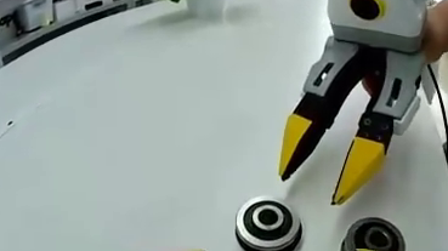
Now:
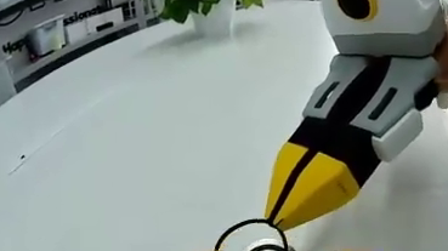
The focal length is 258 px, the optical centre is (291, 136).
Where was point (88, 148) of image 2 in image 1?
[80, 114]
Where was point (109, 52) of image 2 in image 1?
[101, 28]
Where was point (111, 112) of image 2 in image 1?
[103, 81]
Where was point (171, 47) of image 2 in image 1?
[165, 26]
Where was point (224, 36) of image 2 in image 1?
[217, 18]
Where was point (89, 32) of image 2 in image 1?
[77, 10]
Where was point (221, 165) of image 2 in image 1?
[218, 131]
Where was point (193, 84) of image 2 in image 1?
[188, 59]
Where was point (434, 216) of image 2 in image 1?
[423, 187]
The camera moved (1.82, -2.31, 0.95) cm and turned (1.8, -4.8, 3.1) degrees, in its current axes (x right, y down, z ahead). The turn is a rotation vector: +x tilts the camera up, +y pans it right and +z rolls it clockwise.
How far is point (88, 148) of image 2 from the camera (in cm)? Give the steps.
Same point in image 1: (80, 114)
Lens distortion: too large to triangulate
Depth ≈ 28.0 cm
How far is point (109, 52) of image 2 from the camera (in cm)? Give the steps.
Same point in image 1: (101, 28)
Lens distortion: too large to triangulate
Depth ≈ 74.0 cm
